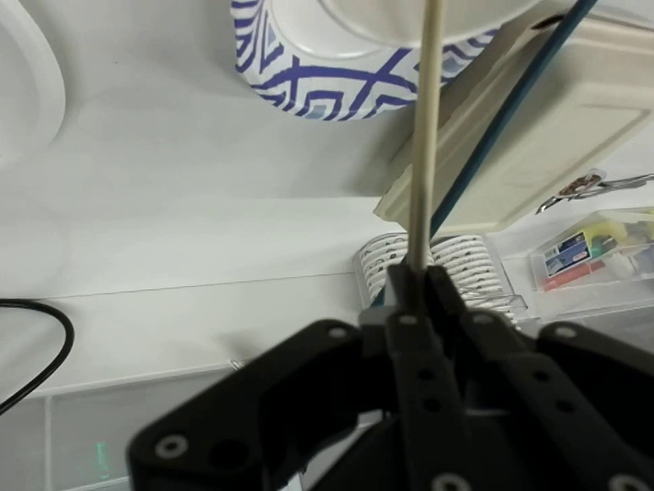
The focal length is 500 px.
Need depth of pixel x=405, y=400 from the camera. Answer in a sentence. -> Seen from the camera, pixel x=405, y=400 lies at a depth of 9.0 cm.
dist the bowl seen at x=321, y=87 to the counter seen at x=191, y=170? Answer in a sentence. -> The distance separating the bowl seen at x=321, y=87 and the counter seen at x=191, y=170 is roughly 14.0 cm.
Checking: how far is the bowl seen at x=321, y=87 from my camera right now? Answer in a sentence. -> The distance between the lens and the bowl seen at x=321, y=87 is 30.9 cm.
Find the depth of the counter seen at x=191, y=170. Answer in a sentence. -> Relative to the camera, the counter seen at x=191, y=170 sits at a depth of 39.5 cm.
